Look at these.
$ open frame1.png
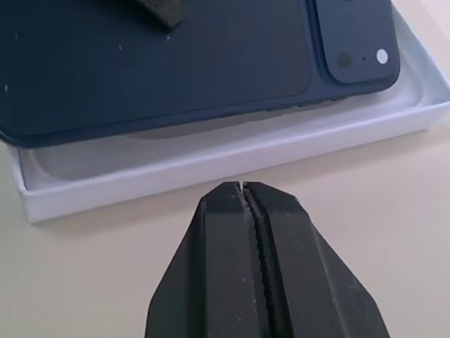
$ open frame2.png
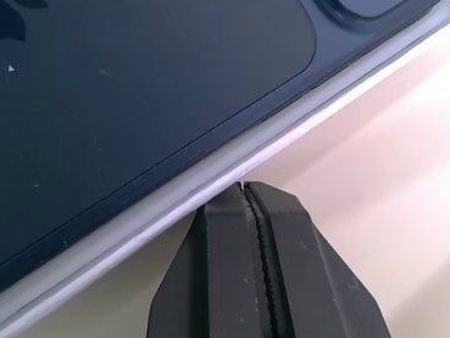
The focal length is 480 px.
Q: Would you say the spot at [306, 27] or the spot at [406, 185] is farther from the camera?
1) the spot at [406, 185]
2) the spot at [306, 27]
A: 1
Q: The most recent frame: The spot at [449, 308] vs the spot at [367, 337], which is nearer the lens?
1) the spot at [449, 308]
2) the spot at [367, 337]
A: 2
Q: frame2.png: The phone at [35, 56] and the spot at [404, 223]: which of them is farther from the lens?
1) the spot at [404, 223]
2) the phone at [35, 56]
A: 1
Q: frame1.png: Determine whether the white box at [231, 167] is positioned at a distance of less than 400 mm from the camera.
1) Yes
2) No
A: 1
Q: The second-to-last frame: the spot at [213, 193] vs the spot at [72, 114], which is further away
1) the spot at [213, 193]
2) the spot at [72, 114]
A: 2
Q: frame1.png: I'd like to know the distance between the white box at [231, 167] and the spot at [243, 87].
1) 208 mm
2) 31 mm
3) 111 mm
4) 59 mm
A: 2
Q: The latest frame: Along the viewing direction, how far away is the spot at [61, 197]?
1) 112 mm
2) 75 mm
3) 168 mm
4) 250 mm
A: 2
